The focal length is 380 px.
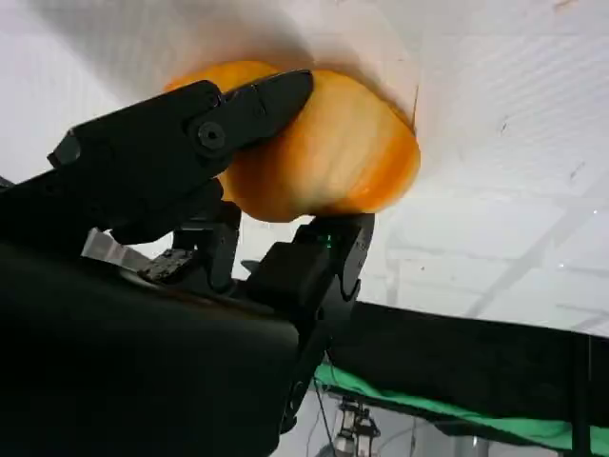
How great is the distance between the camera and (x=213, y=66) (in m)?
0.142

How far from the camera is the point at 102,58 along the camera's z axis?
0.154 metres

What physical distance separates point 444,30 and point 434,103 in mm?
30

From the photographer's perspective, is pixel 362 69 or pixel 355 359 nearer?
pixel 362 69

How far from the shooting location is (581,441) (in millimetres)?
591

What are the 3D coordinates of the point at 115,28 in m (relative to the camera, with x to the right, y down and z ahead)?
(-0.070, -0.076, 0.136)

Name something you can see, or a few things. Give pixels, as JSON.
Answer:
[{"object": "bread", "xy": [333, 153]}]

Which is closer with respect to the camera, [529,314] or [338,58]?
[338,58]

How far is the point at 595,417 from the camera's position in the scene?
0.606 m

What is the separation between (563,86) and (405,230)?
139 mm

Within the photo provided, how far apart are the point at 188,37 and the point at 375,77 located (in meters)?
0.068

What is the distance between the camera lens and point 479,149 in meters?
0.153

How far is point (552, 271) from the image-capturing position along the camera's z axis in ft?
0.836

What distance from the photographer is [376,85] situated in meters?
0.132

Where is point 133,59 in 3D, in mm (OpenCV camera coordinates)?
(-69, -70, 150)

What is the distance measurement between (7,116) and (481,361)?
0.730 metres

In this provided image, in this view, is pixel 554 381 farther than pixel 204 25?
Yes

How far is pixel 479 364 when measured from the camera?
66.5 cm
